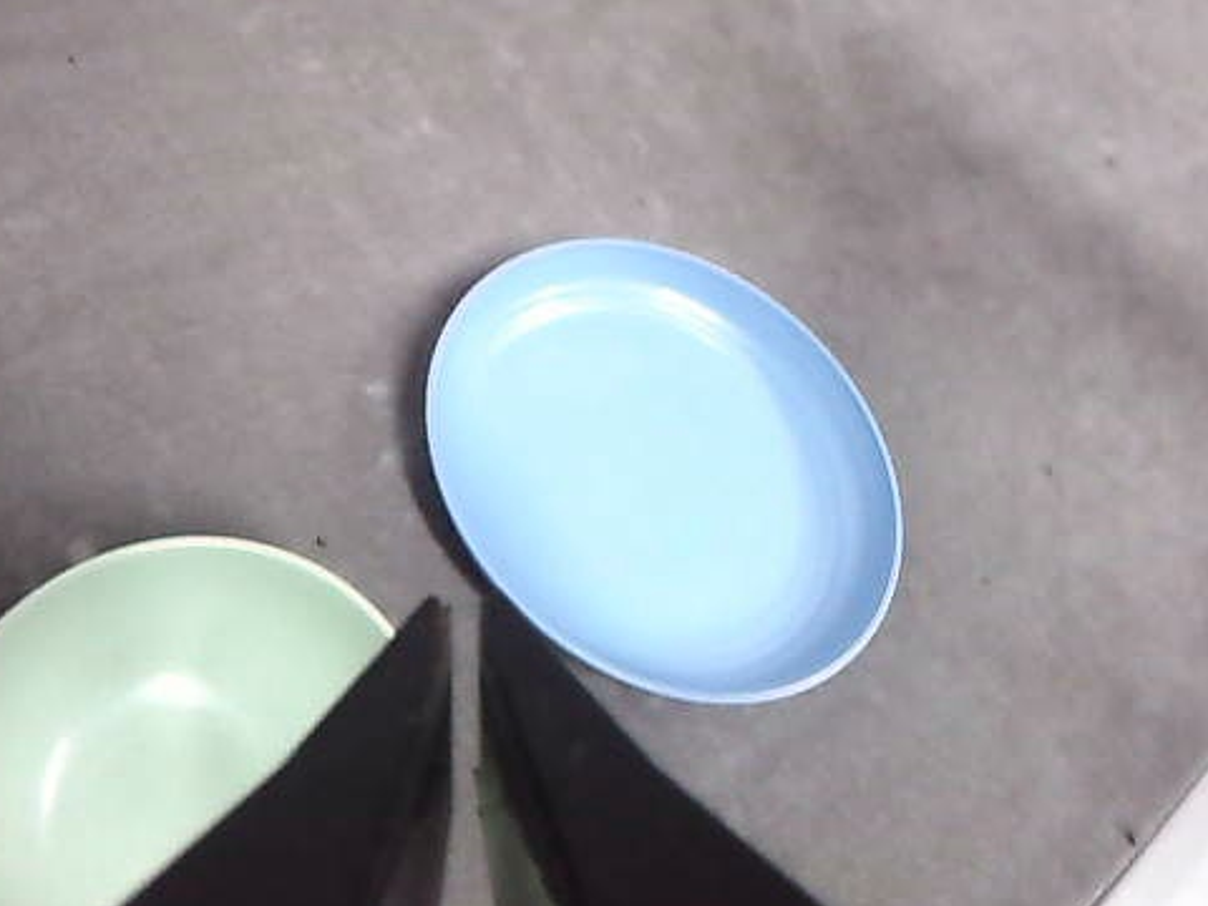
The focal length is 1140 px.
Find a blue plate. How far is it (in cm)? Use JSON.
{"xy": [663, 461], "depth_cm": 46.1}
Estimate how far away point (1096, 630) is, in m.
0.492
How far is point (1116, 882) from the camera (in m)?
0.429
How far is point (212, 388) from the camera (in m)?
0.425
